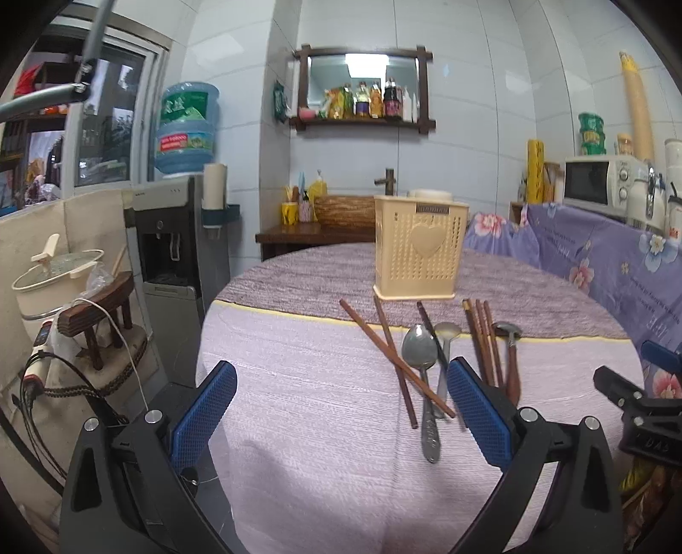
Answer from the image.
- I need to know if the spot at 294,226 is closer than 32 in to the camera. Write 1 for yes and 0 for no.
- 0
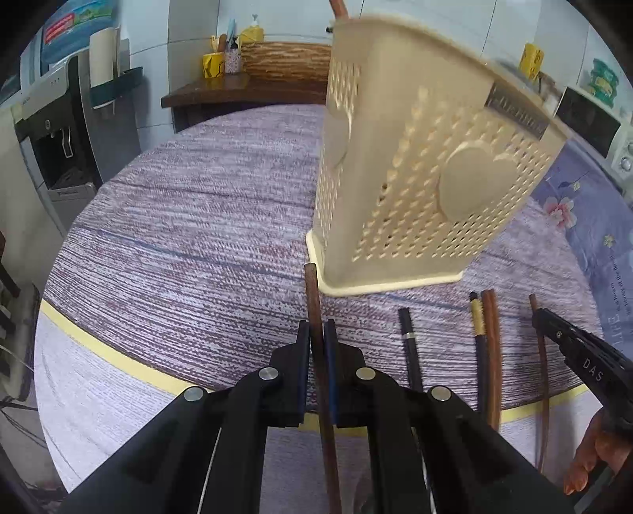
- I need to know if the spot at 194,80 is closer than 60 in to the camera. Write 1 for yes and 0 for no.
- 1
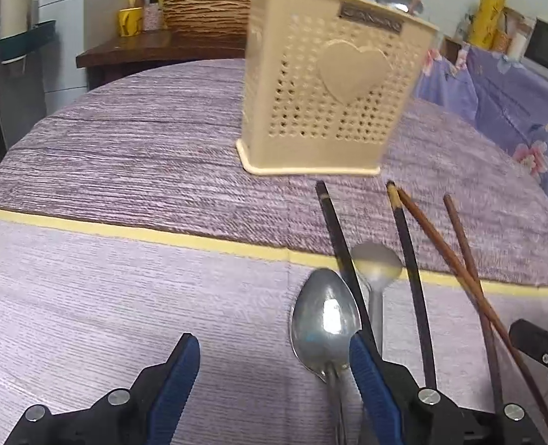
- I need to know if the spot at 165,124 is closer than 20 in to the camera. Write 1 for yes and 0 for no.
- 1
